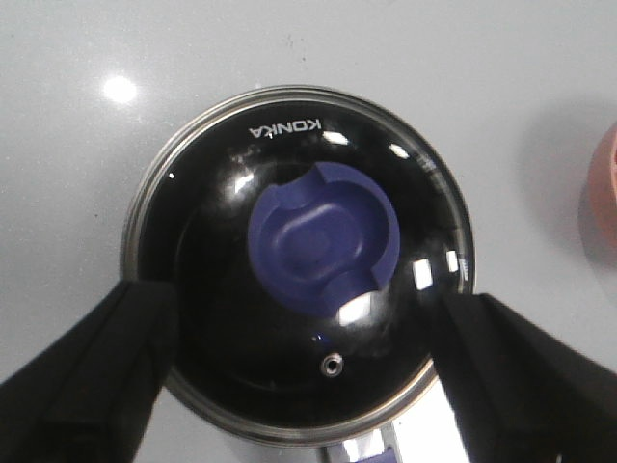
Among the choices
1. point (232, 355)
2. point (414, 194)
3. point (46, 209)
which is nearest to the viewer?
point (232, 355)

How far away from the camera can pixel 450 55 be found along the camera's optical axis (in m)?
0.366

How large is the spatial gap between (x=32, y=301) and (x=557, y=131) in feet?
1.259

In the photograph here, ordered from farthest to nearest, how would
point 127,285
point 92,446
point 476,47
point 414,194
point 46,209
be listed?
point 476,47
point 46,209
point 414,194
point 127,285
point 92,446

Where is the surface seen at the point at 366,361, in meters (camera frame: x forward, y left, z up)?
(0.218, -0.026, -0.069)

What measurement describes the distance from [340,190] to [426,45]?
223mm

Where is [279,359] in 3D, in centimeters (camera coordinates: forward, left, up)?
(21.3, 1.4, -6.7)

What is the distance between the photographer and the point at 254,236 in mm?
181

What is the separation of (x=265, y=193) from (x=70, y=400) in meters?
0.121

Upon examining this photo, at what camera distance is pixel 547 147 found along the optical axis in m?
0.359

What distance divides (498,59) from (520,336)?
0.335 m

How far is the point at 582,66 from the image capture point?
37.9cm

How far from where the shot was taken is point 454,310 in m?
0.100

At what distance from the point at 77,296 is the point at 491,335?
27.3cm

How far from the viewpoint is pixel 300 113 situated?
0.793 feet

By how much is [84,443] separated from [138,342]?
20mm

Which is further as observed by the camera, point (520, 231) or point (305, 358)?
point (520, 231)

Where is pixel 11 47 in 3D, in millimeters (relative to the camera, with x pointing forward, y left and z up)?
(322, 202, 110)

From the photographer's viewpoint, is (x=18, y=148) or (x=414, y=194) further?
(x=18, y=148)

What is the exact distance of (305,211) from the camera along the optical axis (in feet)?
0.627

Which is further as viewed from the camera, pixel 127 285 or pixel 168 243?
pixel 168 243

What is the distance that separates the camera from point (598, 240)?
34.9cm

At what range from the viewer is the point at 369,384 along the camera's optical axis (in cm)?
22.0
